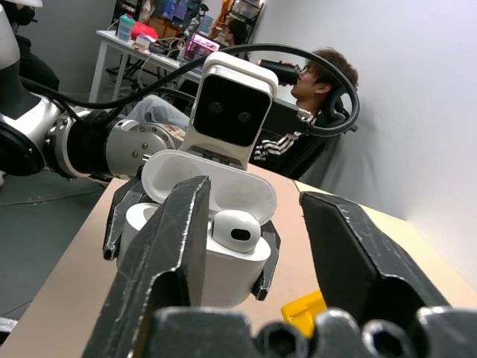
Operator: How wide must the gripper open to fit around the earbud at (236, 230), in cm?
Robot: roughly 1.9cm
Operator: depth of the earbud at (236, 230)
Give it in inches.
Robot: roughly 4.3in
